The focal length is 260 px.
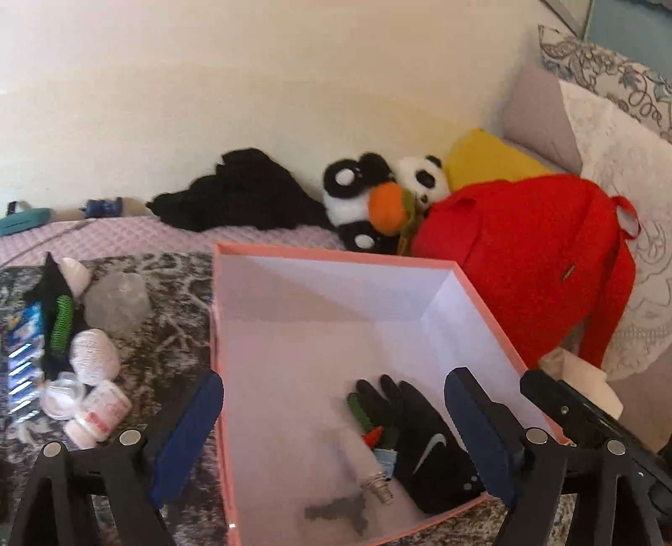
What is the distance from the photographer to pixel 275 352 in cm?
38.0

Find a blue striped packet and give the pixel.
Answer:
(23, 357)

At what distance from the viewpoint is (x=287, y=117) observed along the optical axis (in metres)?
0.574

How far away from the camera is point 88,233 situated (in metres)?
0.441

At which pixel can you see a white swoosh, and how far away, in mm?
(439, 439), 309 mm

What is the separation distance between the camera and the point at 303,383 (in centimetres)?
35.8

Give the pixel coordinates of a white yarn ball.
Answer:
(94, 355)

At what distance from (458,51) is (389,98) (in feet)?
0.825

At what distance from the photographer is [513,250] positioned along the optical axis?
44.2cm

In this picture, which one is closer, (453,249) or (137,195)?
(453,249)

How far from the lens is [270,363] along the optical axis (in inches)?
14.40

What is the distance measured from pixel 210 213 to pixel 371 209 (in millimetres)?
322

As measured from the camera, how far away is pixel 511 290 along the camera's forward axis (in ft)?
1.433

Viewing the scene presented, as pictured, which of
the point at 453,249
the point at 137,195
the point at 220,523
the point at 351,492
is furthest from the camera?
the point at 137,195

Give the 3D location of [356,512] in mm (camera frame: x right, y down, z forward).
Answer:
(25, 245, 243)

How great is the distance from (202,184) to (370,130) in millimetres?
413

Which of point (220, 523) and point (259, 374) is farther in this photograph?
point (259, 374)

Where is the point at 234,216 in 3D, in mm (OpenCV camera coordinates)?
(-198, -128, 564)

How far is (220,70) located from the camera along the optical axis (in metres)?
0.454

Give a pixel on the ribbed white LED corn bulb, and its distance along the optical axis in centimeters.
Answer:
(378, 491), 24.6 centimeters

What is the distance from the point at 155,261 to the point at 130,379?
8.95 inches
